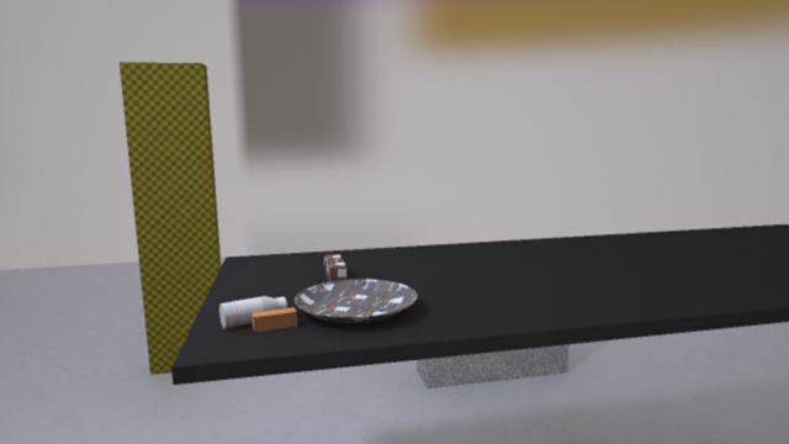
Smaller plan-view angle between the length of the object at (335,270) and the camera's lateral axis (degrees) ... 77°
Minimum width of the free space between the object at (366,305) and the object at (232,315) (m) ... 0.014 m
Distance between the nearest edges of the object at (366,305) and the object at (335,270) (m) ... 0.045 m
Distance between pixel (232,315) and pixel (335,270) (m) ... 0.288 m
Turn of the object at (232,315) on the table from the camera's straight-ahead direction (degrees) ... 60°
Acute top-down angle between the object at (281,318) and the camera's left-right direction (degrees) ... 20°
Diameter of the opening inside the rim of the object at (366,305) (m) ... 0.226 m
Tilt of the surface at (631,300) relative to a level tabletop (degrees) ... 0°
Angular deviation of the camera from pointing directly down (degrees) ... 80°
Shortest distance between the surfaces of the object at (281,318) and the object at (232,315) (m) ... 0.007 m
